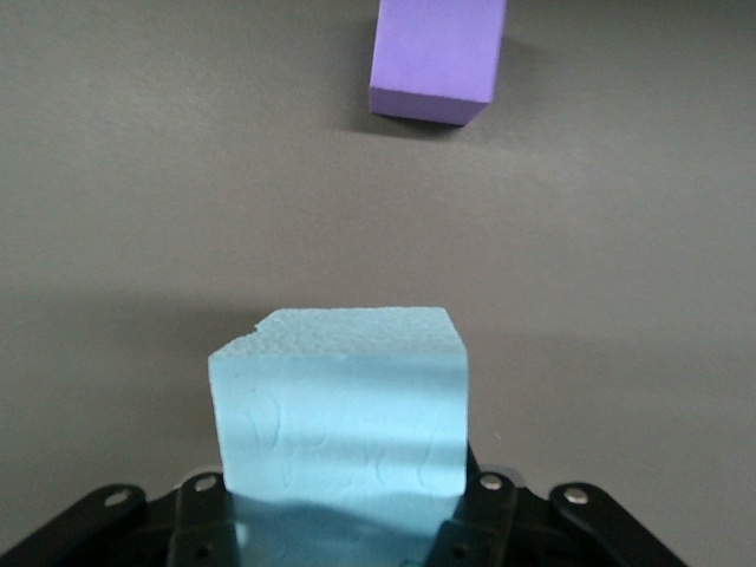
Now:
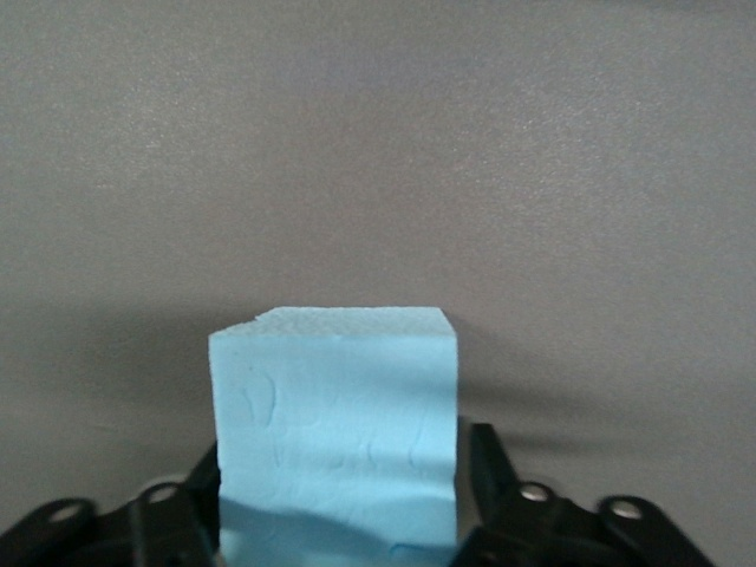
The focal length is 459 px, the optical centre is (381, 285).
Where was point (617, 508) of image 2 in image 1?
on the gripper
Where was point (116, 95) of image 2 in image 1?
[207, 201]
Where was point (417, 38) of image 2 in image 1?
[375, 167]
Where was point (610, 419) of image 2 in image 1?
[485, 367]
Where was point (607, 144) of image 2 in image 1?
[479, 222]
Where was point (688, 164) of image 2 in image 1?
[521, 232]
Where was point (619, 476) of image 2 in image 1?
[491, 397]
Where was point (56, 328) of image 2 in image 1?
[177, 333]
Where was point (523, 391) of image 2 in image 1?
hidden
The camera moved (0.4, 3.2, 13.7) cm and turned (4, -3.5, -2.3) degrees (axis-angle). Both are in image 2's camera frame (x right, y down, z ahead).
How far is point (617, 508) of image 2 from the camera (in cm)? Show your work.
In image 1: it moves with the camera, so can't triangulate
Depth ≈ 10.1 cm
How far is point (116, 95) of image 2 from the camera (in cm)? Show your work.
In image 1: (207, 201)
Lens distortion: small
Corrected for the turn = (207, 201) rotated by (-4, 3.5, 2.3) degrees = (243, 229)
Shift in y = 229 - 95 = 134 px
Pixels from centre = 229 - 285 = -56 px
Depth = (focal length * move down - pixels from centre * move ahead) / shift = (459 * 3.2 - (-56) * 13.7) / 134 = (1468.8 - (-767.2)) / 134 = 2236 / 134 = 16.7 cm
